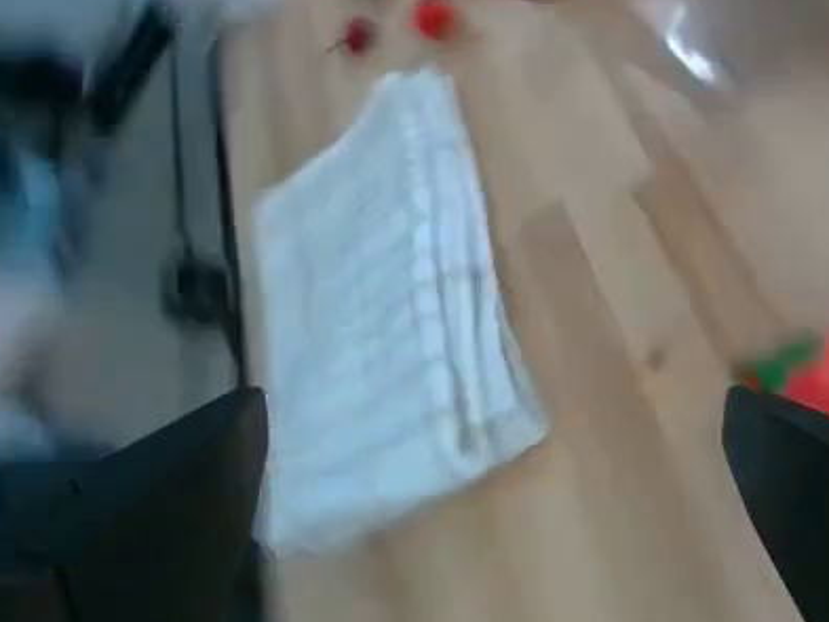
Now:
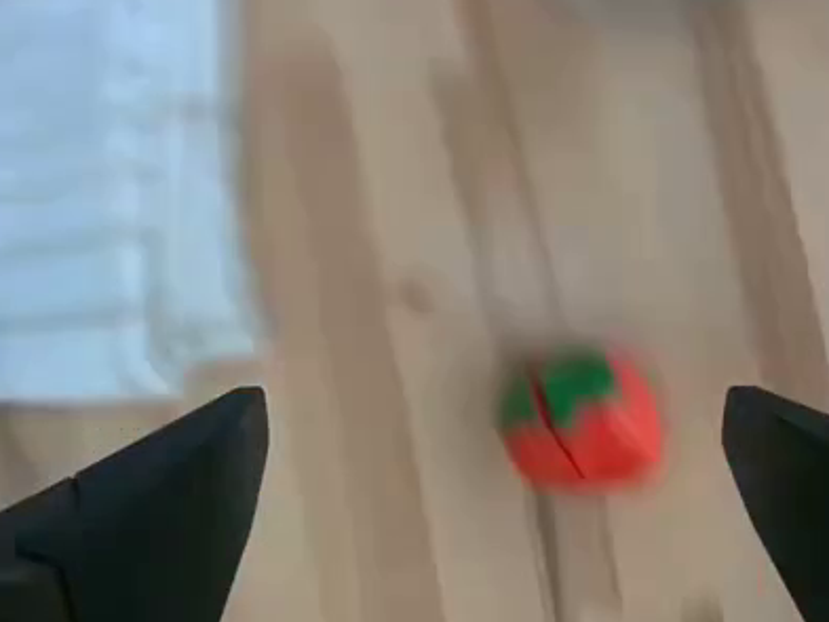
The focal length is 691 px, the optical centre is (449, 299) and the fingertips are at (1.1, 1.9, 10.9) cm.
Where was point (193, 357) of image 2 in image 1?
[492, 444]
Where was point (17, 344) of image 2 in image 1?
[379, 464]
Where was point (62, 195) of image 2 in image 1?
[397, 353]
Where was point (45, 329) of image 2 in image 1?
[394, 447]
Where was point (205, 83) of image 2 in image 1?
[482, 254]
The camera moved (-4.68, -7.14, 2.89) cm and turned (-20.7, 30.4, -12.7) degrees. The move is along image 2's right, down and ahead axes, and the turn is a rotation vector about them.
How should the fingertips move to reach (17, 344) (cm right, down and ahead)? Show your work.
In image 1: (379, 464)
Lens distortion: small
Without the rotation = (379, 464) rotated by (20.7, -30.4, 12.7) degrees = (-67, 143)
Disparity in y = 143 - 344 = -201 px
Pixels from centre = 143 - 299 = -156 px
Depth = (focal length * move down - pixels from centre * move ahead) / disparity = (691 * (-7.14) - (-156) * 2.89) / (-201) = (-4933.74 - (-450.84)) / (-201) = -4482.9 / (-201) = 22.3 cm
Right of the camera ~ -14.1 cm
Down from the camera ~ 1.5 cm
Offset = (right, down, depth) - fingertips = (-14.1, 1.5, 22.3) - (1.1, 1.9, 10.9) = (-15.2, -0.4, 11.4) cm
If I closed now, would that point be between the fingertips? no
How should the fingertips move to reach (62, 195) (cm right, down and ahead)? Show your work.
In image 1: (397, 353)
Lens distortion: small
Without the rotation = (397, 353) rotated by (20.7, -30.4, 12.7) degrees = (-26, 10)
Disparity in y = 10 - 195 = -185 px
Pixels from centre = 10 - 299 = -289 px
Depth = (focal length * move down - pixels from centre * move ahead) / disparity = (691 * (-7.14) - (-289) * 2.89) / (-185) = (-4933.74 - (-835.21)) / (-185) = -4098.53 / (-185) = 22.2 cm
Right of the camera ~ -12.6 cm
Down from the camera ~ -3.4 cm
Offset = (right, down, depth) - fingertips = (-12.6, -3.4, 22.2) - (1.1, 1.9, 10.9) = (-13.7, -5.3, 11.3) cm
If I closed now, would that point be between the fingertips? no
